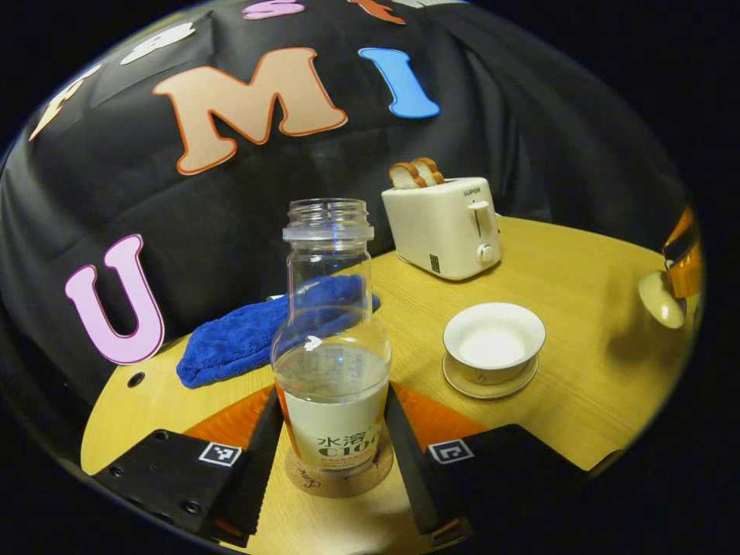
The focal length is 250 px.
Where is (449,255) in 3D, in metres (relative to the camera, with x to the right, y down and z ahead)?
(0.117, -0.036, 0.345)

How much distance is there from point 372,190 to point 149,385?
24.67 inches

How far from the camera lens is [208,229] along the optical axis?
1.241 ft

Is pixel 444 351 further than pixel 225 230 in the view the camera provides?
No

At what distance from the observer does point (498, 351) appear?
181 millimetres

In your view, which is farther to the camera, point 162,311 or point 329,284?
point 162,311

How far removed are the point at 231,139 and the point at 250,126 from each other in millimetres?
44

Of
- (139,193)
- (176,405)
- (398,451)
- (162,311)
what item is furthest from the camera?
(162,311)

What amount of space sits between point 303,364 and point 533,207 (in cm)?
76.6

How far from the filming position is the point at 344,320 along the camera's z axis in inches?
3.96

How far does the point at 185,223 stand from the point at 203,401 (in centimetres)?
35.0

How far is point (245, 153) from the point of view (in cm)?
35.3

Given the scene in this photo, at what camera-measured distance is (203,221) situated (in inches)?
14.49

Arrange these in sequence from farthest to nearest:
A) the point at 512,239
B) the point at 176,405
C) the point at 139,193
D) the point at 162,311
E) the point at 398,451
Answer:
the point at 512,239, the point at 162,311, the point at 139,193, the point at 176,405, the point at 398,451

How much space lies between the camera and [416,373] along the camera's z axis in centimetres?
22.0

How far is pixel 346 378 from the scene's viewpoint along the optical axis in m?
0.096

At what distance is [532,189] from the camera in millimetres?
552

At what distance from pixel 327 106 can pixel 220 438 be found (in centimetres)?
55.9

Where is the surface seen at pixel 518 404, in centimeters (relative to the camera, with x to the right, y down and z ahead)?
(12.9, 11.6, 15.2)

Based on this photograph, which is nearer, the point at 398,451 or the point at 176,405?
the point at 398,451

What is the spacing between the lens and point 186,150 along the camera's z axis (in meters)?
0.292

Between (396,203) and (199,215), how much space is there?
0.355m

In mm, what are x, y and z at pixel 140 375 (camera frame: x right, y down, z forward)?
(-437, 220, 284)
